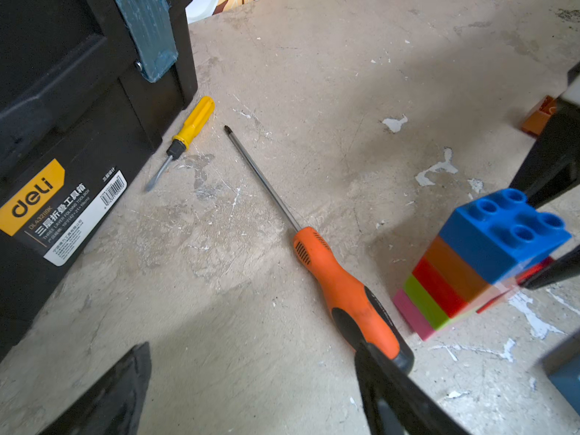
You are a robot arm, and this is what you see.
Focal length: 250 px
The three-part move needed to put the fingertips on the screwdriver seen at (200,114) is 6 centimetres left, 6 centimetres up and 23 centimetres forward.
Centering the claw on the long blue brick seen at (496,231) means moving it 11 centimetres right and 3 centimetres up.
